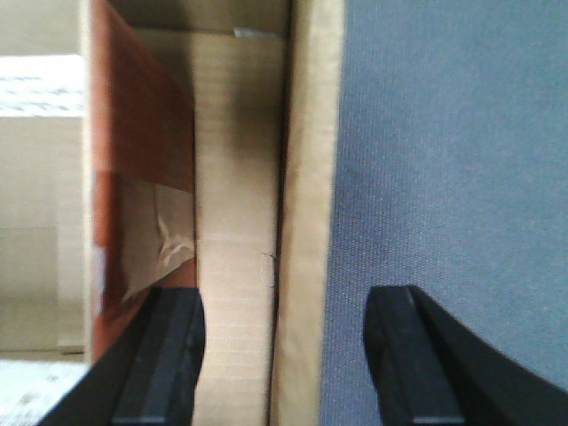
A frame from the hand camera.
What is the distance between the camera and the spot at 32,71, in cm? 22.3 centimetres
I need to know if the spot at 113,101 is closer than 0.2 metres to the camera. Yes
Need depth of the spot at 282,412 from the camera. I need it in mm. 83 millimetres
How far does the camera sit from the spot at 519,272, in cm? 28.4 centimetres
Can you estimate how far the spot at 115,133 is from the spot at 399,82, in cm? 21.2 centimetres
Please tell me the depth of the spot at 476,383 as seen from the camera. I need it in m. 0.066 metres
